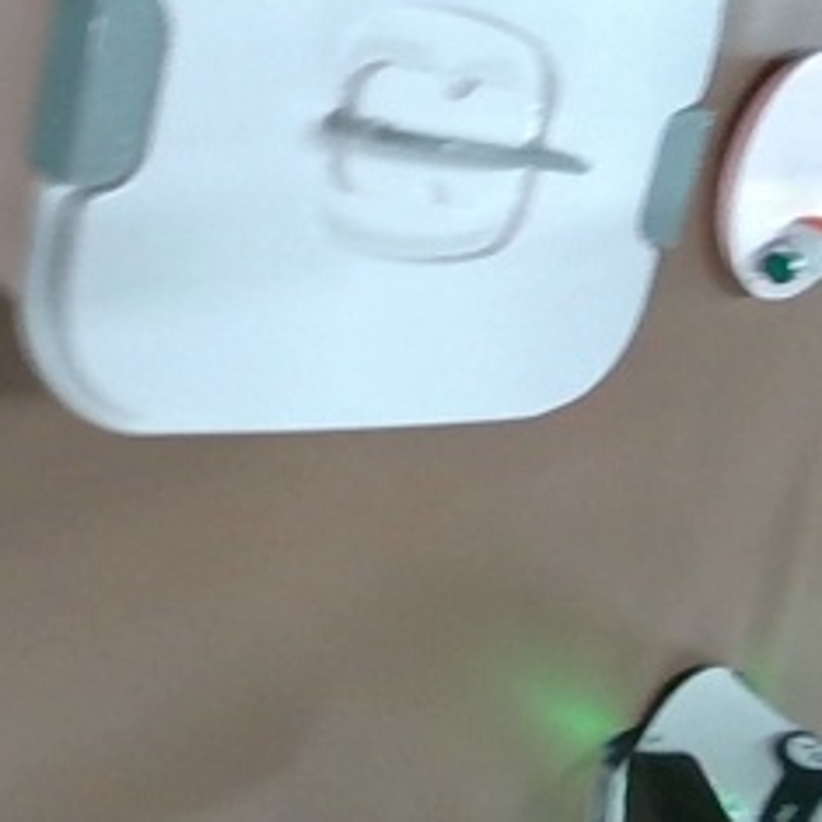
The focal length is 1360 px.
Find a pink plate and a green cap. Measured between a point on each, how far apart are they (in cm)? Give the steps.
Pink plate: at (795, 169), depth ≈ 98.0 cm
Green cap: at (781, 264), depth ≈ 100.0 cm
Difference in the image plane ≈ 6.8 cm
Depth difference = 100.0 - 98.0 = 2.0 cm
Distance = √(difference in the image plane² + depth difference²) = √(6.8² + 2.0²) = 7.1 cm
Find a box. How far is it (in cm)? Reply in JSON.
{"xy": [369, 92], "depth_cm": 49.2}
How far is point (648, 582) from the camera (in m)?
1.03
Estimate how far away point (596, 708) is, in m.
1.04
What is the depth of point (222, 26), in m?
0.44
